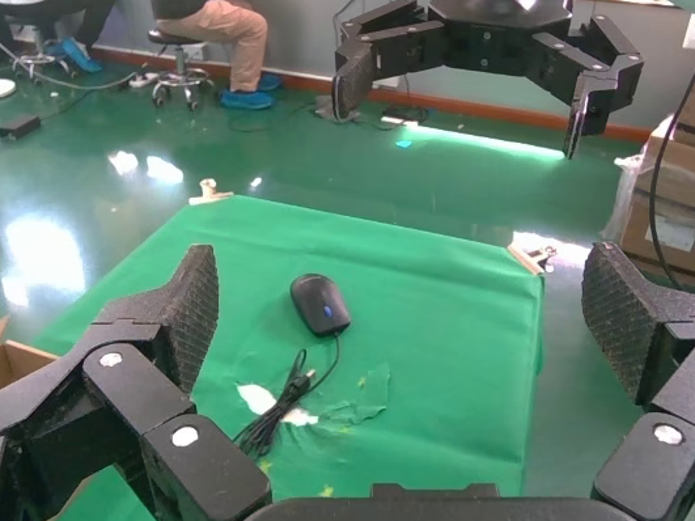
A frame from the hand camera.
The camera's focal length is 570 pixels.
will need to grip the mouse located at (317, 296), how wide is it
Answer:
55mm
